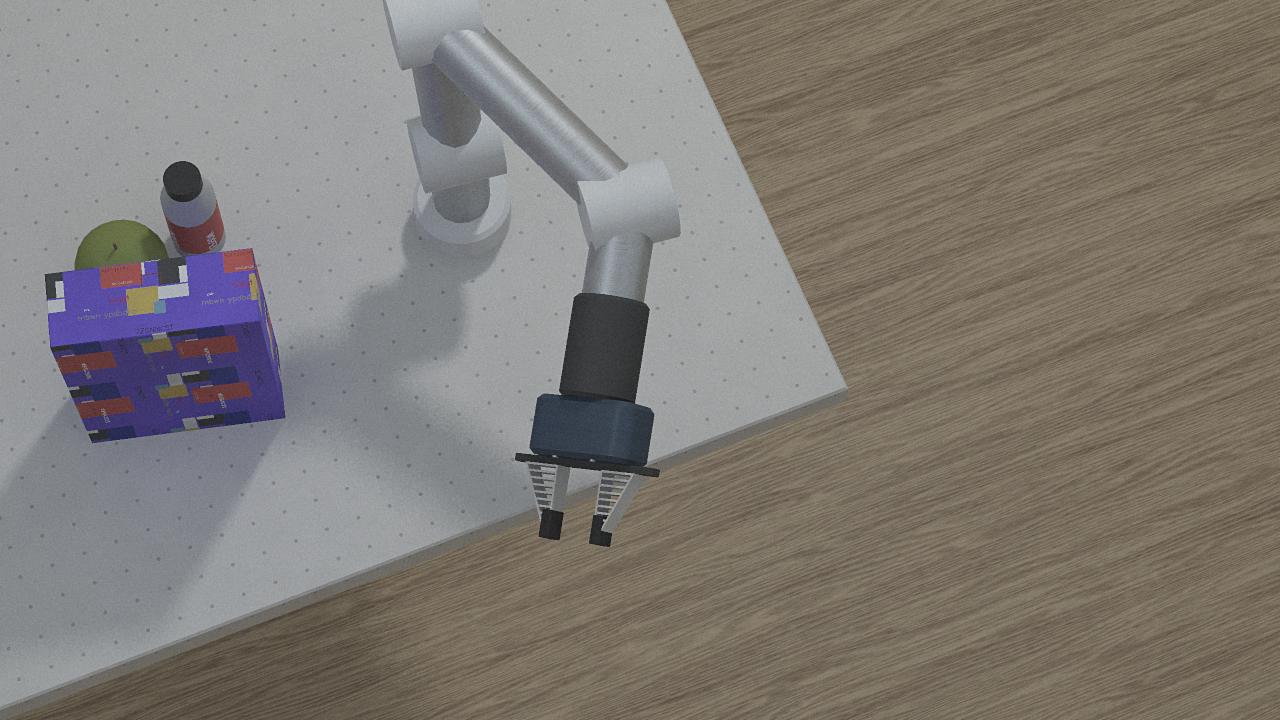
The box at pixel (x=166, y=345) appears at a camera distance of 219 cm.
Along the viewing axis, the point at (x=651, y=635) lies beyond the point at (x=659, y=398) by 91 cm.
Relative to the camera, the bottle at pixel (x=191, y=211) sits at a depth of 233 cm.
In this image, the depth of the point at (x=425, y=5) is roughly 219 cm.
The distance between the lens and the point at (x=169, y=215) is 234 cm.
With the point at (x=314, y=409) set to zero depth, the point at (x=1073, y=686) sits at 91 cm.
The point at (x=632, y=303) is at a depth of 216 cm.
